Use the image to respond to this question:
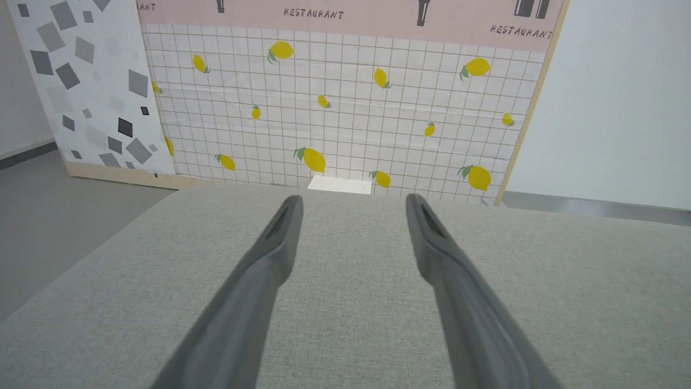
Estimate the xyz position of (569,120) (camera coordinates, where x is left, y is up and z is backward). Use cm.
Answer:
(-86.3, 24.8, -98.2)

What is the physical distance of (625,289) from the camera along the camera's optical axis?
275mm

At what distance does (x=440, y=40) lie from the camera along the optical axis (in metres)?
0.76

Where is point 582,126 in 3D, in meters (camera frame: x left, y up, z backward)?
(-0.922, 0.225, -0.987)

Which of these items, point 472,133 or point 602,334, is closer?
point 602,334

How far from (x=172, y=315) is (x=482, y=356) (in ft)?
0.89

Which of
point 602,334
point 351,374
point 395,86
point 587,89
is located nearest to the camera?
point 351,374

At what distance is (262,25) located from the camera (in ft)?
2.58

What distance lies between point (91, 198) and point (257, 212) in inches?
45.11

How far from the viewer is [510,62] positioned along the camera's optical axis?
76.6 cm

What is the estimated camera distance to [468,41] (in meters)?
0.75

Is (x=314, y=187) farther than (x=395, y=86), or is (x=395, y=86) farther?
(x=314, y=187)

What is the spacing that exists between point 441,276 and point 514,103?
3.081ft

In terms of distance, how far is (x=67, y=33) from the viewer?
85.6 centimetres

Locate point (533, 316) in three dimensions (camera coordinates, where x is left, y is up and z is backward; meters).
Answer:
(-0.179, -0.125, -0.242)

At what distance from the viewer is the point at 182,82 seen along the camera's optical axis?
0.89 meters

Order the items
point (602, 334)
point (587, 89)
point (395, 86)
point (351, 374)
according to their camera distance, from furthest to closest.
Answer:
point (587, 89)
point (395, 86)
point (602, 334)
point (351, 374)

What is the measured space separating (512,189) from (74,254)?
1.64 m

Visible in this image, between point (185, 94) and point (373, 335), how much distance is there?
1009 mm

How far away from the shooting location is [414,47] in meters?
0.78

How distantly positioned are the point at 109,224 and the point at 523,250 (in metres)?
1.24

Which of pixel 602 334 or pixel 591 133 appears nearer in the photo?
pixel 602 334

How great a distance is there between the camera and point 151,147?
1.03 meters
